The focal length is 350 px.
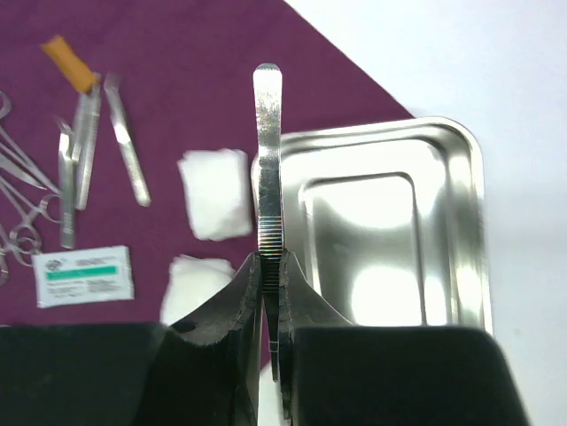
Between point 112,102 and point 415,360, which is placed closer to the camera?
point 415,360

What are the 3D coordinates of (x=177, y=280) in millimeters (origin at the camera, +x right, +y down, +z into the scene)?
(-91, 55, 295)

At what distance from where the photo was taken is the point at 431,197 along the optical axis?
28.7cm

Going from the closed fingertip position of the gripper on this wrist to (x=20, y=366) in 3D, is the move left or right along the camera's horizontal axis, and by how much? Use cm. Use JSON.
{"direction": "left", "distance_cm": 1.9}

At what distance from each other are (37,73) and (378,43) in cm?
30.6

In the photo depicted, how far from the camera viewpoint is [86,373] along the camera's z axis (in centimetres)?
3.1

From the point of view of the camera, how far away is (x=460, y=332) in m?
0.03

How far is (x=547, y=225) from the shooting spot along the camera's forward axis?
281 millimetres

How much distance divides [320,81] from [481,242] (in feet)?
0.58

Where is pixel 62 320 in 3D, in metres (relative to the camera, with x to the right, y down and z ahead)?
(-0.208, 0.098, 0.324)

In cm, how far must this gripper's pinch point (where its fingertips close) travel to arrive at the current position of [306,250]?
15.0

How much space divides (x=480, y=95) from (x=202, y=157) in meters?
0.23

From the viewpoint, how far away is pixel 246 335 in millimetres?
67

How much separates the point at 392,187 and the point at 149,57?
24.0cm

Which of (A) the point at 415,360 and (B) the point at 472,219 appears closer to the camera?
(A) the point at 415,360

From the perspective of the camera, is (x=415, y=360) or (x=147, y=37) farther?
(x=147, y=37)

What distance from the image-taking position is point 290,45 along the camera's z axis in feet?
0.97

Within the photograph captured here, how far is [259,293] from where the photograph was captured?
0.342ft

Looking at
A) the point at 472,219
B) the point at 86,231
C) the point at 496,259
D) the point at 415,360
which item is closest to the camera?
the point at 415,360

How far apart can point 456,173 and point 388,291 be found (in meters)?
0.11

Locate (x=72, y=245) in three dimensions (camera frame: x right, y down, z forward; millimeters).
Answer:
(-195, 27, 318)

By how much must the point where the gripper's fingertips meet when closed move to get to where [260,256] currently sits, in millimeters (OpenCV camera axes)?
(-4, -3, -12)

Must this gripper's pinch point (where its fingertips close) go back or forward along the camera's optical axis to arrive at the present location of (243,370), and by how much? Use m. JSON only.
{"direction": "back", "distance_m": 0.089}

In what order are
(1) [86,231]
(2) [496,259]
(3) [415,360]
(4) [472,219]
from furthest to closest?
1. (1) [86,231]
2. (2) [496,259]
3. (4) [472,219]
4. (3) [415,360]

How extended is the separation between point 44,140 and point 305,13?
10.23 inches

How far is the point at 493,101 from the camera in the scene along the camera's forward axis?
0.925 feet

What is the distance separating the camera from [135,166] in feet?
1.02
